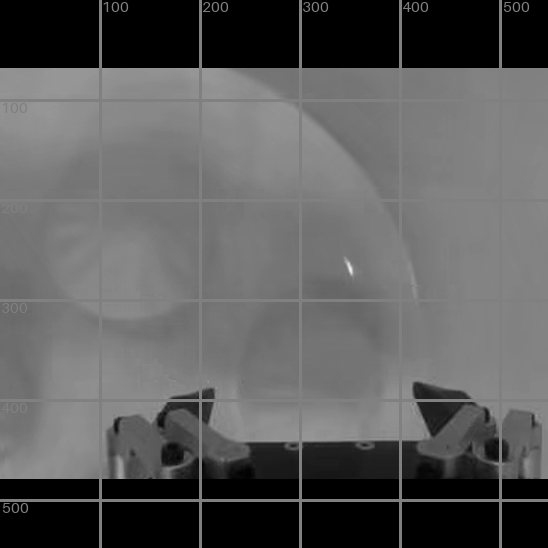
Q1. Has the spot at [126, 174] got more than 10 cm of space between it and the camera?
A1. Yes

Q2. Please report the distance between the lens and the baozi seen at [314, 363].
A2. 28 cm

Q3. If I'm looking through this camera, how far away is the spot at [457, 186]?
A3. 32 cm

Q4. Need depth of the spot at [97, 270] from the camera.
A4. 24 cm

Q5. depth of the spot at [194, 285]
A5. 26 cm

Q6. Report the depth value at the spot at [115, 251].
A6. 25 cm

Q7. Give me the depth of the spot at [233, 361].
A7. 26 cm

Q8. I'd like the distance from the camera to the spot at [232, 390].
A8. 26 cm

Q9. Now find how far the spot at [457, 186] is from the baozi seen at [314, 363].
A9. 15 cm

